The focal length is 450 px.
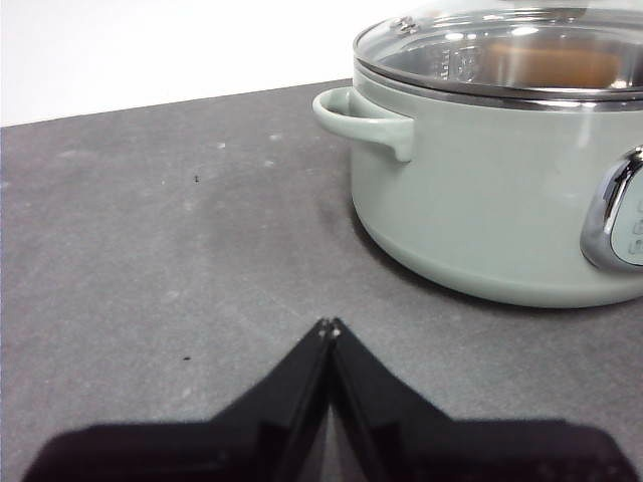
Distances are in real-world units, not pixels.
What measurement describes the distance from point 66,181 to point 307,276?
319mm

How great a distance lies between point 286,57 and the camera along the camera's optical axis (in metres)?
0.710

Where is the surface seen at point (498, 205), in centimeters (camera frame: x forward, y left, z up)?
(23.0, -8.6, 1.8)

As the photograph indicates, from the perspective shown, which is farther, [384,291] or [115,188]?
[115,188]

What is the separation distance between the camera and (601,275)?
237 millimetres

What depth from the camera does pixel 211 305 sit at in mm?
310

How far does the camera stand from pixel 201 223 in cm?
39.8

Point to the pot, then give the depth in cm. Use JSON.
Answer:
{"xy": [472, 201], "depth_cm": 23.7}

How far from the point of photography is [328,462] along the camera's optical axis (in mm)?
215

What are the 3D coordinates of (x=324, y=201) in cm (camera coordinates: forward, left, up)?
(41.5, 0.4, 3.7)

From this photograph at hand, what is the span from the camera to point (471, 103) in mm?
215

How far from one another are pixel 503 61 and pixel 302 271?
0.796 feet

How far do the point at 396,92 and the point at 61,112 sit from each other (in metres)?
0.608

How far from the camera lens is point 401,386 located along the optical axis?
0.091m

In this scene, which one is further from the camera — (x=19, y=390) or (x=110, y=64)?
(x=110, y=64)

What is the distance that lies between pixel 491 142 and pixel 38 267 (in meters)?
0.342

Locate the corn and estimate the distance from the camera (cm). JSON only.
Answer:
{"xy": [552, 62], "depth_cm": 37.4}

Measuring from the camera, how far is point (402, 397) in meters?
0.087
